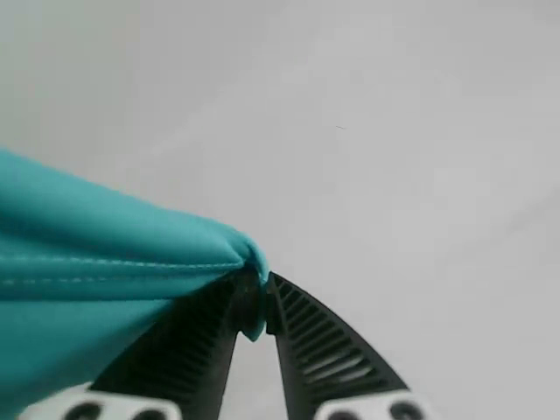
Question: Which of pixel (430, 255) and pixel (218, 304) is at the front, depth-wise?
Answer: pixel (218, 304)

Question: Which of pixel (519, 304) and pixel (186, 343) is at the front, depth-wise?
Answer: pixel (186, 343)

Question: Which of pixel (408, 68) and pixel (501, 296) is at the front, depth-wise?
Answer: pixel (501, 296)

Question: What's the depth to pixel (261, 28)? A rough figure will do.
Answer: 15 inches

